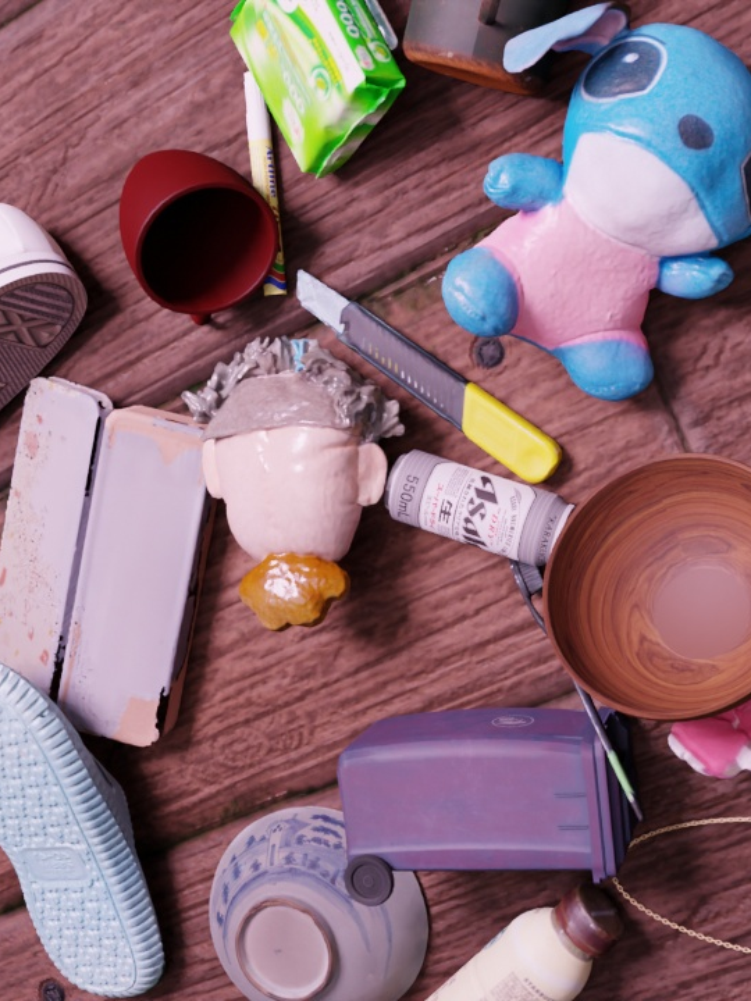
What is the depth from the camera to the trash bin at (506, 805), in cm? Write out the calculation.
Edges: (345, 846), (637, 818)
Actual size across the view ≈ 17.0 cm
Apparent size = √((637 − 345)² + (846 − 818)²) = 293 px
Focal length ≈ 1280 px
Distance from the camera = focal length × actual size / apparent size = 1280 × 17.0 / 293 = 74.3 cm
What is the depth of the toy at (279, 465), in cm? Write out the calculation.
Edges: (281, 336), (281, 630)
Actual size across the view ≈ 17.3 cm
Apparent size = 630 − 336 = 294 px
Distance from the camera = focal length × actual size / apparent size = 1280 × 17.3 / 294 = 75.3 cm
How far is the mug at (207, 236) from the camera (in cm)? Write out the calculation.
Edges: (195, 151), (196, 323)
Actual size across the view ≈ 10.3 cm
Apparent size = √((196 − 195)² + (323 − 151)²) = 172 px
Distance from the camera = focal length × actual size / apparent size = 1280 × 10.3 / 172 = 76.7 cm
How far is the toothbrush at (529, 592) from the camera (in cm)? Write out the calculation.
Edges: (522, 560), (635, 816)
Actual size across the view ≈ 15.3 cm
Apparent size = √((635 − 522)² + (816 − 560)²) = 280 px
Distance from the camera = focal length × actual size / apparent size = 1280 × 15.3 / 280 = 69.9 cm
